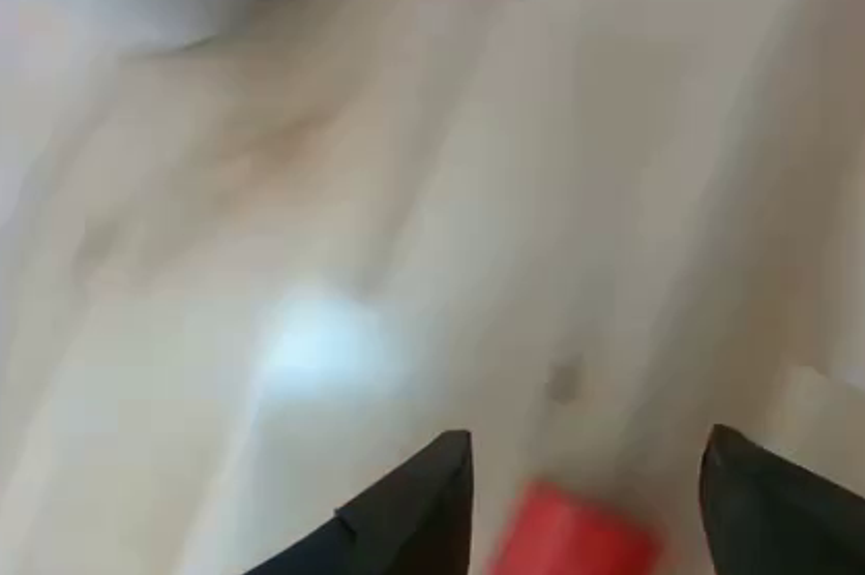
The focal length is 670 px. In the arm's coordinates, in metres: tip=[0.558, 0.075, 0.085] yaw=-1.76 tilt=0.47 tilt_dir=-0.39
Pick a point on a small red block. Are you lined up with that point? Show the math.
Small red block: pixel (578, 557)
Where the gripper would land: (536, 450)
Gap right in the picture ≈ 0.009 m
Gap up in the picture ≈ -0.025 m
Picture right, in the arm's axes = (cos(yaw), sin(yaw)) = (cos(-1.76), sin(-1.76)) = (-0.188, -0.982)
Picture up, in the arm's axes = (-sin(yaw), cos(yaw)) = (0.982, -0.188)
Move = gap right · picture right + gap up · picture up = 0.009 · (-0.188, -0.982) + (-0.025) · (0.982, -0.188) = (-0.026, -0.004) m
Target = tip + move = (0.558, 0.075) + (-0.026, -0.004) = (0.532, 0.071) m
Distance to move = √((-0.026)² + (-0.004)²) = 0.026 m
Lined up (within 0.02 m)? 0.026 ≥ 0.02, so no
